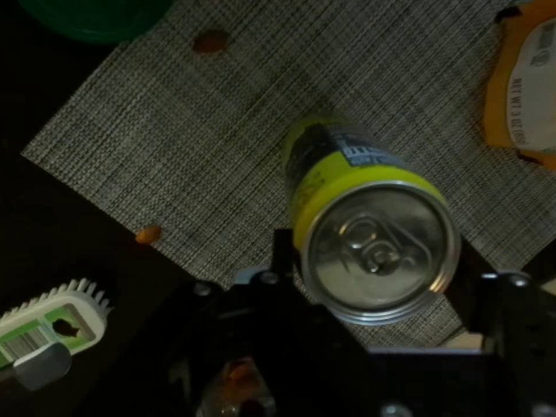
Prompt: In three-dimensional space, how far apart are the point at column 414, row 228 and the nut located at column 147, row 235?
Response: approx. 185 mm

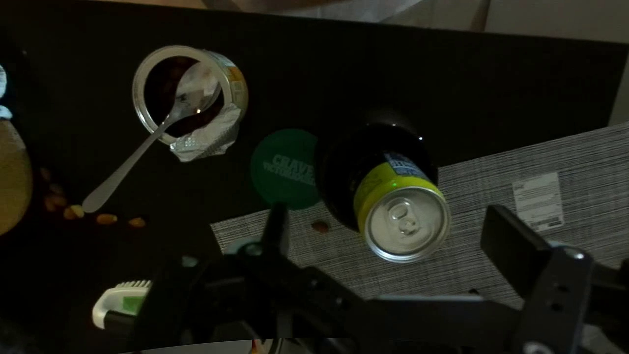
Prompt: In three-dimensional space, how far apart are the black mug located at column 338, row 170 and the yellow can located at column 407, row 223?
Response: approx. 72 mm

